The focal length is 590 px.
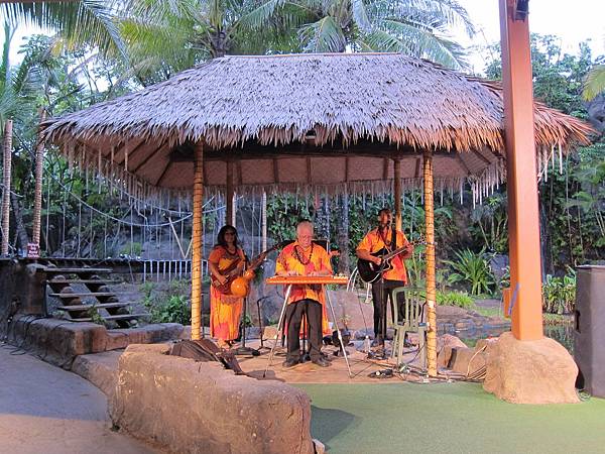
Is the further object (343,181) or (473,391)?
(343,181)

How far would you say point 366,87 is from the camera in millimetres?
6125

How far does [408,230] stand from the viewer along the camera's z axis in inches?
712

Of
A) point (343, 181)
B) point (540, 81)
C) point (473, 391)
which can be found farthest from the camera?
point (540, 81)

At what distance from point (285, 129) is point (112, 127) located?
5.54ft

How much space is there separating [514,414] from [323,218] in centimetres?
1250

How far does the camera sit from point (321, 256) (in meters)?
6.41

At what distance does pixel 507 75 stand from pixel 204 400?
3.88m

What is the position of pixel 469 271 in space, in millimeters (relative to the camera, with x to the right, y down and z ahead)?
(4978, 1339, 17562)

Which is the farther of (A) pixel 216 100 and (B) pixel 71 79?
(B) pixel 71 79

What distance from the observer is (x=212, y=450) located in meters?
3.21

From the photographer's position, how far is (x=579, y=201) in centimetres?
1645

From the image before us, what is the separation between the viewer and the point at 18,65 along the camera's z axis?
1507 cm

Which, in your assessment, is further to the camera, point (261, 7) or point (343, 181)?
point (261, 7)

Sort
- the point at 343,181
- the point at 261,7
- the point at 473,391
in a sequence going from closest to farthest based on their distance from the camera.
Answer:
the point at 473,391
the point at 343,181
the point at 261,7

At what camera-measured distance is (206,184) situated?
341 inches

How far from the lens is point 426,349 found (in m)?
5.93

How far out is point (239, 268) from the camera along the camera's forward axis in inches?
278

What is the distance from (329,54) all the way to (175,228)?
463 inches

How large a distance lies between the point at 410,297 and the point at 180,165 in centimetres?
382

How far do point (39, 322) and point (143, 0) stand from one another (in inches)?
302

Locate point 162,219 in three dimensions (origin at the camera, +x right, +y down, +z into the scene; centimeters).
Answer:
(-420, -23, 1772)

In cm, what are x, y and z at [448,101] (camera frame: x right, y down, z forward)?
(143, -124, 580)
